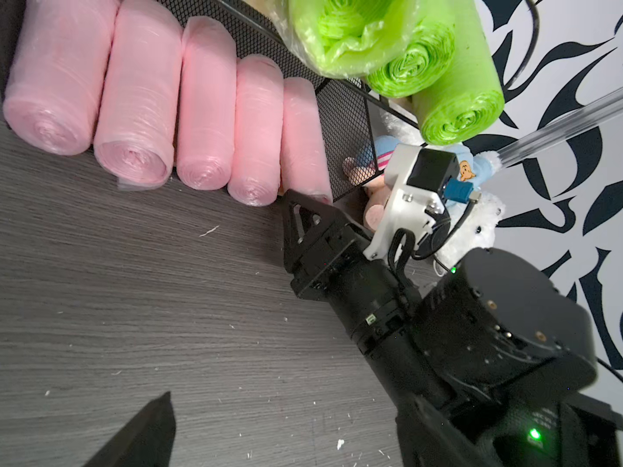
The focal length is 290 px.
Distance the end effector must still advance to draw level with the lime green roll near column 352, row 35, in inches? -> It's 5.2 in.
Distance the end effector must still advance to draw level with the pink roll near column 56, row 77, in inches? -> It's 5.6 in.
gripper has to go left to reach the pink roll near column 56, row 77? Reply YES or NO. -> YES
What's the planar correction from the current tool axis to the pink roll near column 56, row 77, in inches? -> Go 5.4 in to the left and 3.8 in up.
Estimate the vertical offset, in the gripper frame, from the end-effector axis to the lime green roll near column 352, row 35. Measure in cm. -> Move the gripper 11.5 cm up.
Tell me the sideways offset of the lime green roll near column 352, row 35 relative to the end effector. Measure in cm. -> 4.0 cm to the right or so.
